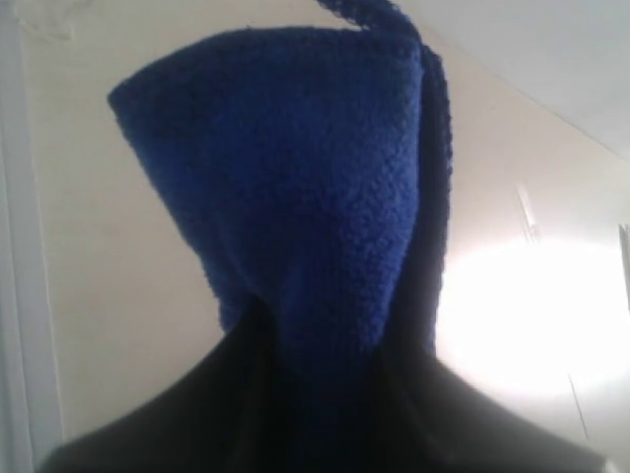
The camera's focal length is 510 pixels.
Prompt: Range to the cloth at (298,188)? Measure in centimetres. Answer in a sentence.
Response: In this image, the depth of the cloth at (298,188) is roughly 9.1 cm.

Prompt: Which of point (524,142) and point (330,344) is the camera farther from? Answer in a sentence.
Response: In this photo, of point (524,142) and point (330,344), the more distant one is point (524,142).

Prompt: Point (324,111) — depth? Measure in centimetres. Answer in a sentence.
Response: As far as I can tell, point (324,111) is 9.0 cm from the camera.

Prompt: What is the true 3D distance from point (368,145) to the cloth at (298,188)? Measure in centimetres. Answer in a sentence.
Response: Point (368,145) and the cloth at (298,188) are 1.5 cm apart.

